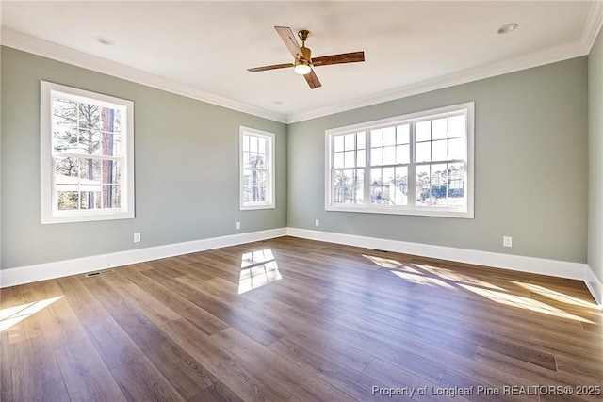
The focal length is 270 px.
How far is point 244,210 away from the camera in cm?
551

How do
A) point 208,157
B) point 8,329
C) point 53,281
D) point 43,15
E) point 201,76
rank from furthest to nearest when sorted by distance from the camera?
point 208,157 > point 201,76 > point 53,281 > point 43,15 > point 8,329

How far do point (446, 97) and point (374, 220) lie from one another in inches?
91.8

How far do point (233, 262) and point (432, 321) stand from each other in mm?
2793

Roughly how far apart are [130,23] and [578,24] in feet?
15.2

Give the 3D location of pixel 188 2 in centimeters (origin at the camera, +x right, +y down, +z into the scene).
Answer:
(-103, -183, 245)

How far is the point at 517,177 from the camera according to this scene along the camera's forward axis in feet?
11.7

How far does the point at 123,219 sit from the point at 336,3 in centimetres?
383

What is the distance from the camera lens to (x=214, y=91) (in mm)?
4691

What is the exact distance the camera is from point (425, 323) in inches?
84.7

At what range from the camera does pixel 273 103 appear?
528 centimetres

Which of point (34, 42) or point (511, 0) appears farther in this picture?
point (34, 42)

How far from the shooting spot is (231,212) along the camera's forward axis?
5.27m

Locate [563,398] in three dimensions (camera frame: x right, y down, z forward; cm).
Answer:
(135, 102, 137)

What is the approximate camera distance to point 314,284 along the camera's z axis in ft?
10.0

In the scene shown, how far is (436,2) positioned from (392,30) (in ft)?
1.66

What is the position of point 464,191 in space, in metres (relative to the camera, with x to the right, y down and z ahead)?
(2.46, -0.14, 4.04)

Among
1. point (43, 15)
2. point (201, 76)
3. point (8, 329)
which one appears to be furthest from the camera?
point (201, 76)

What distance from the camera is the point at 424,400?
135 centimetres

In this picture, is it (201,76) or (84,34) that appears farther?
(201,76)

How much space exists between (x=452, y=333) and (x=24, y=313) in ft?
11.7

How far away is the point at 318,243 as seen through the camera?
549cm
